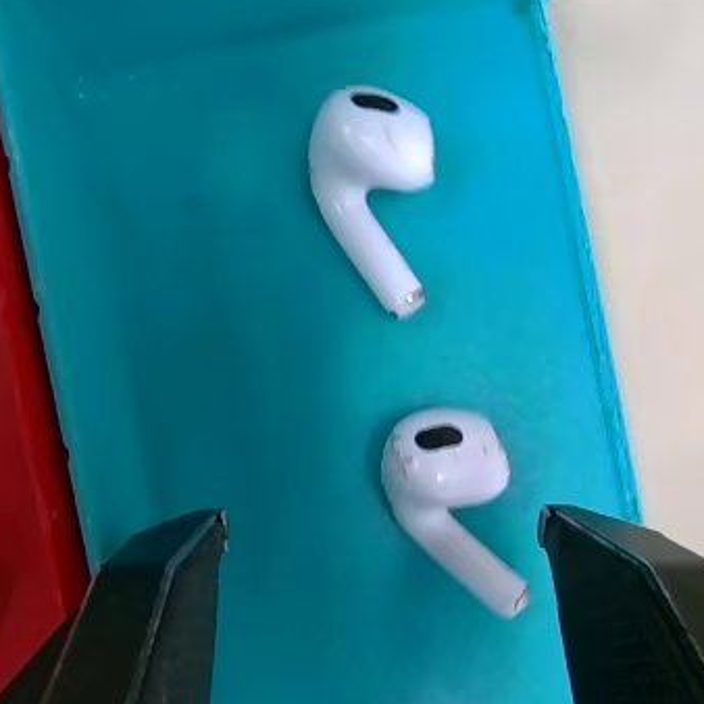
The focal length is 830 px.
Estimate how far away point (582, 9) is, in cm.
13.8
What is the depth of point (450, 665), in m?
0.135
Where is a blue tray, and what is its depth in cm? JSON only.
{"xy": [223, 230], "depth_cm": 13.5}
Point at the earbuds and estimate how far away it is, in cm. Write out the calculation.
Position in the image: (448, 480)
Edge pixels: (436, 409), (462, 586)
Apparent size = √((462 − 436)² + (586 − 409)²) = 179 px
Real size ≈ 2.8 cm
Depth = focal length × real size ÷ apparent size = 830 × 2.8 ÷ 179 = 13.0 cm
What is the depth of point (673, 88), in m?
0.140
